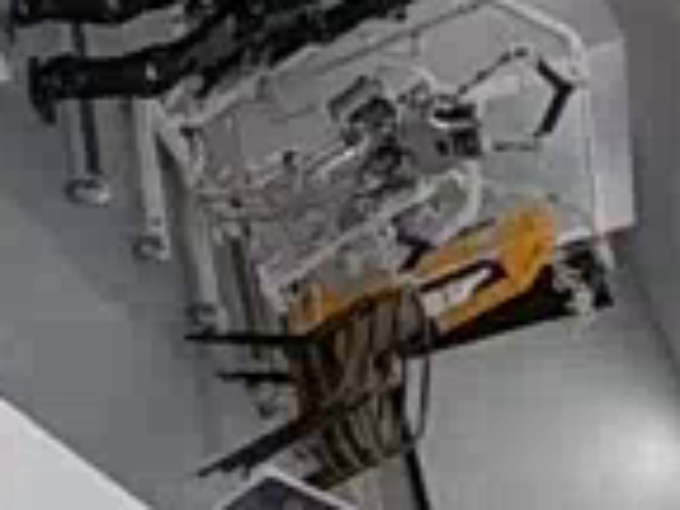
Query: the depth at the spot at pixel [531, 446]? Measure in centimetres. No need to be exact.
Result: Approximately 803 centimetres
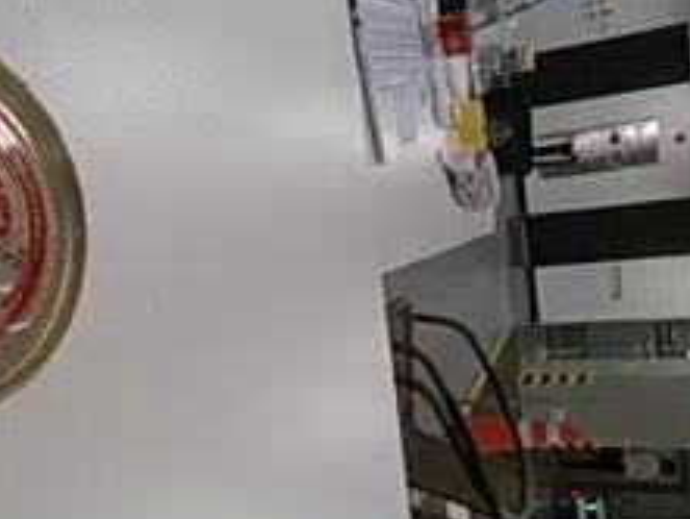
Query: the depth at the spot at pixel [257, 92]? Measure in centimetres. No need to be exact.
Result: Approximately 34 centimetres
